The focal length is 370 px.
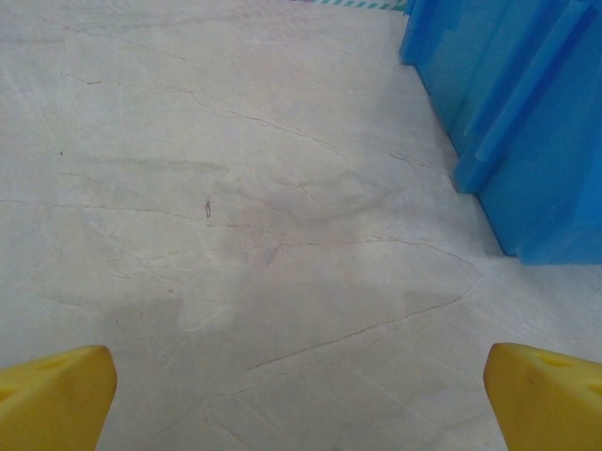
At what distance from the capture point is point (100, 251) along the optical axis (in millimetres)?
166

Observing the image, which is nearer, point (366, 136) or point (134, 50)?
point (366, 136)

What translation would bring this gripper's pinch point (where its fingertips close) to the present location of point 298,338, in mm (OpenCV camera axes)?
(0, 10, 58)

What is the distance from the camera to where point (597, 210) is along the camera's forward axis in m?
0.13

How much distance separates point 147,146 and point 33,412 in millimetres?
169

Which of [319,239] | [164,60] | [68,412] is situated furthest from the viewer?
[164,60]

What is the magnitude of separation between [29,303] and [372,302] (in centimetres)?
14.3

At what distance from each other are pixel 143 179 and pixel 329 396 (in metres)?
0.14

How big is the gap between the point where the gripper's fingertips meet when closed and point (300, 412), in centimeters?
5.2

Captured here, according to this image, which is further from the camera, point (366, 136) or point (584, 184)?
point (366, 136)

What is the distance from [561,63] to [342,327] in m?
0.13

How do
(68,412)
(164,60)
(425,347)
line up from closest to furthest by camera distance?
(68,412) < (425,347) < (164,60)

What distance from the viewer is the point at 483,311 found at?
6.50 inches

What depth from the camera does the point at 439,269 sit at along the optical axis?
177mm

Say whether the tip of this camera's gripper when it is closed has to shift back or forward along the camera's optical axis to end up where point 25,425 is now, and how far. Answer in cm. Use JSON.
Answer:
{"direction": "back", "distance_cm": 2.8}

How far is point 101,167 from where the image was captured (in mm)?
197

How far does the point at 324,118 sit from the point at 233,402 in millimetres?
176

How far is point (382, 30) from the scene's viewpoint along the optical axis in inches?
12.81

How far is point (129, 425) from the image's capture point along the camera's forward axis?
0.414 feet

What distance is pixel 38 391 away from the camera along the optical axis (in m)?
0.07

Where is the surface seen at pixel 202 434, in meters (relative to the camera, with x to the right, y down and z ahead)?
(-0.032, 0.072, 0.127)

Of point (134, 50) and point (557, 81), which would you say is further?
point (134, 50)

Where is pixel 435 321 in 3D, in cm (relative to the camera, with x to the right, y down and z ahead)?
(6.1, 4.1, 16.0)

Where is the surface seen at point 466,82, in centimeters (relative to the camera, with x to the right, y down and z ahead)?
(9.8, -8.4, 21.2)

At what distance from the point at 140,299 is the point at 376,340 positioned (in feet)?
0.33

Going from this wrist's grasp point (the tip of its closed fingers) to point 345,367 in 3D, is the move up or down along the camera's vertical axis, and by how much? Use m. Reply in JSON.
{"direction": "down", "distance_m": 0.020}

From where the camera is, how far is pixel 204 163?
0.21m
